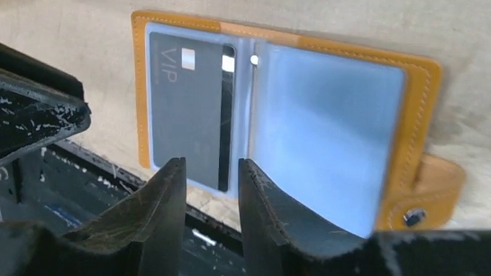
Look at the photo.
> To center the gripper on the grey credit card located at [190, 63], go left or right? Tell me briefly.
Left, I think.
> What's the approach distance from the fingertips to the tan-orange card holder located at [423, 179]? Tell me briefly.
It's 0.006 m.
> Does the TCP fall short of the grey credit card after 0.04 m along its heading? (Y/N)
Y.
